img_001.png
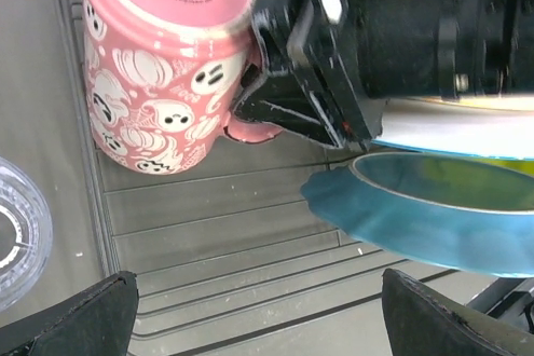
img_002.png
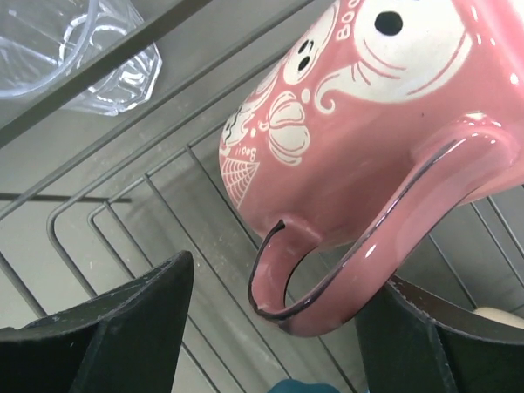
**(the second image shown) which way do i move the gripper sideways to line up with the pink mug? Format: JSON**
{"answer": "right"}

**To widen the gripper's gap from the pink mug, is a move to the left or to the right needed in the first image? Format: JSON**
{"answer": "right"}

